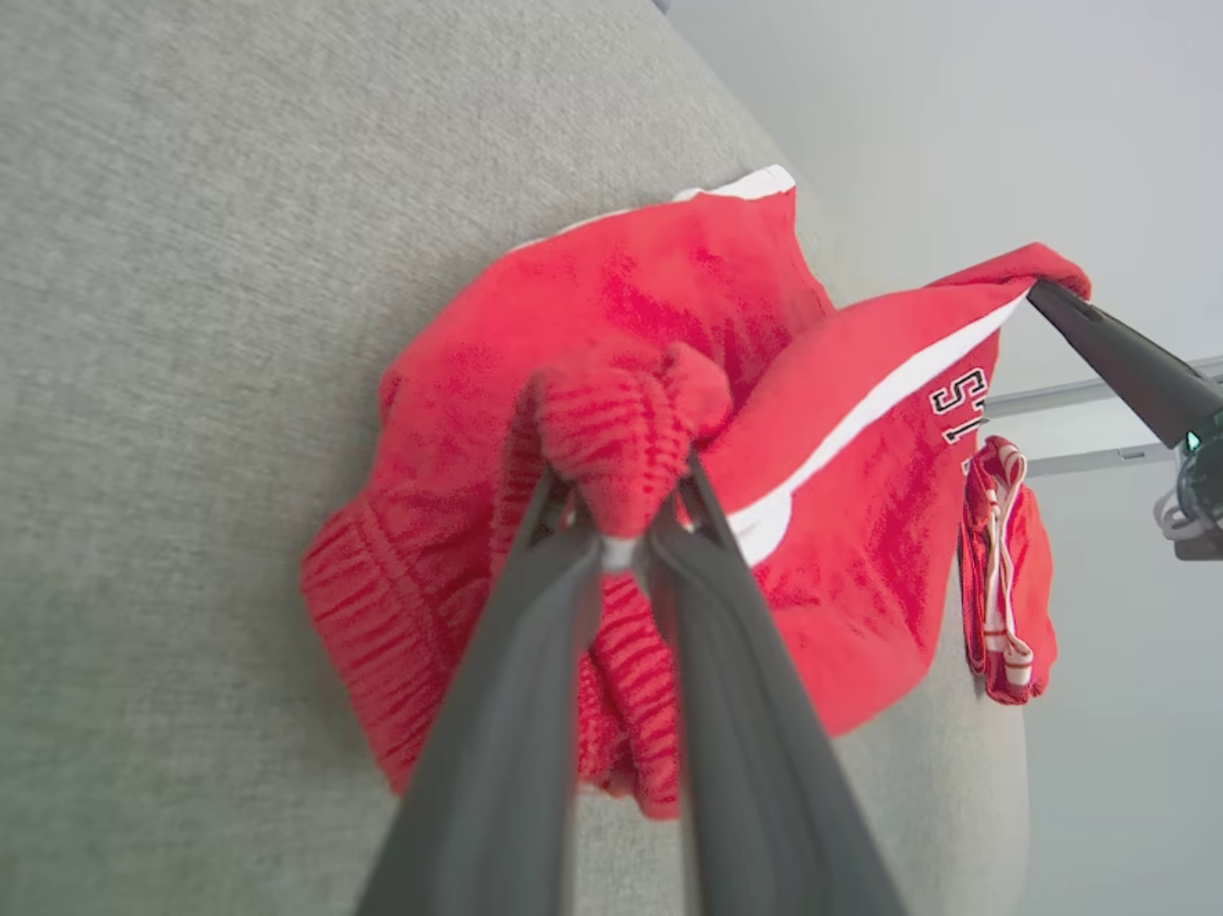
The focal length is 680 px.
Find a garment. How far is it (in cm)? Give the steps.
Location: (1003, 545)
Edge pixels: (999, 436), (1012, 704)
Size in the image = √((1012 − 999)² + (704 − 436)²) = 268 px
Actual size ≈ 18.0 cm
Distance from the camera = focal length × actual size ÷ size in the image = 680 × 18.0 ÷ 268 = 45.7 cm
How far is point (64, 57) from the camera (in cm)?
11.5
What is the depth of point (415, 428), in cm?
13.3
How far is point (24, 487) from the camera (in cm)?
10.0
